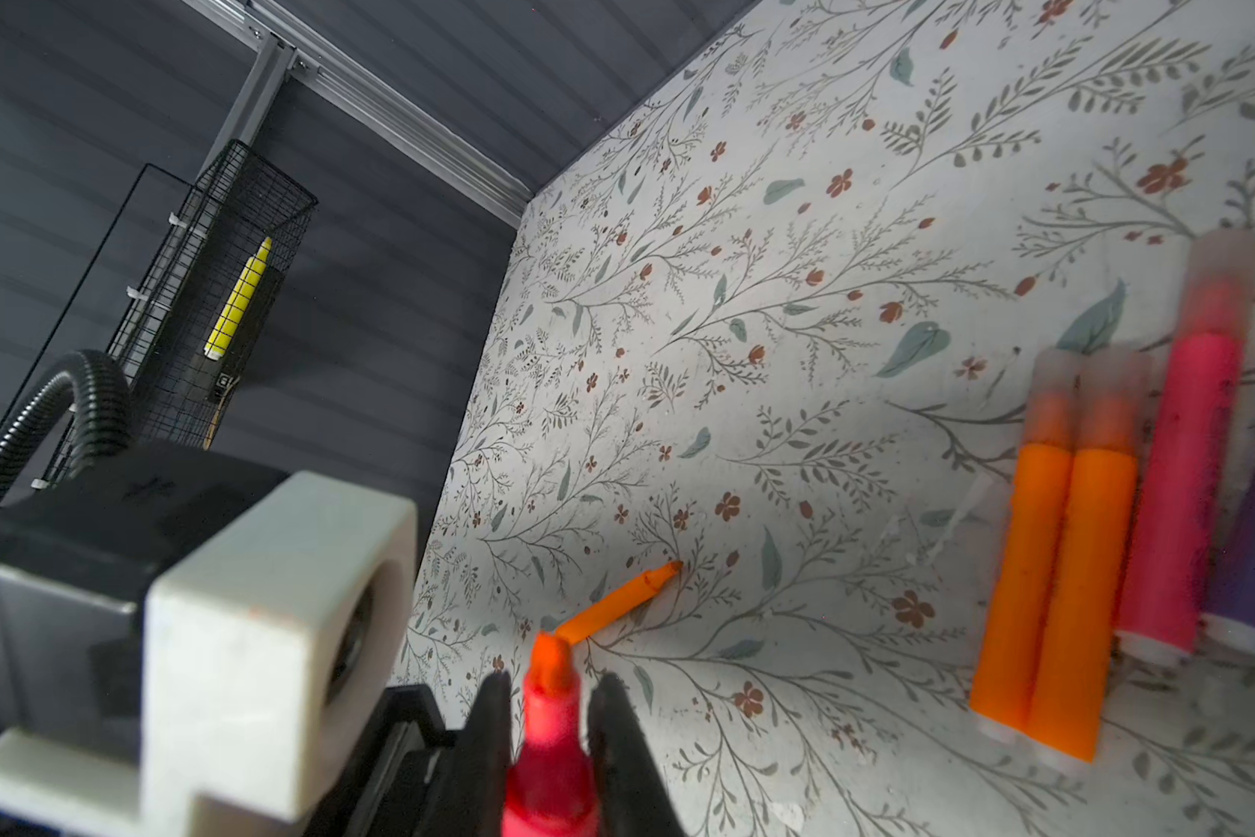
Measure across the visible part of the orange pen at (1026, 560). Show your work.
True size ≈ 13.4 cm
Edges: (992, 737), (1067, 351)
Size in pixels = √((1067 - 992)² + (737 - 351)²) = 393 px
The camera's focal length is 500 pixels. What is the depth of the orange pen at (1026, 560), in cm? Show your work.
Depth = focal length × true size / size in pixels = 500 × 13.4 / 393 = 17.0 cm
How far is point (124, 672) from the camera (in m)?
0.051
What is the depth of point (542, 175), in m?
0.788
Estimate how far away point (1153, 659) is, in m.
0.152
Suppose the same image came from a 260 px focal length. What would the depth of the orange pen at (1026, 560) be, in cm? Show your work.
Depth = focal length × true size / size in pixels = 260 × 13.4 / 393 = 8.9 cm
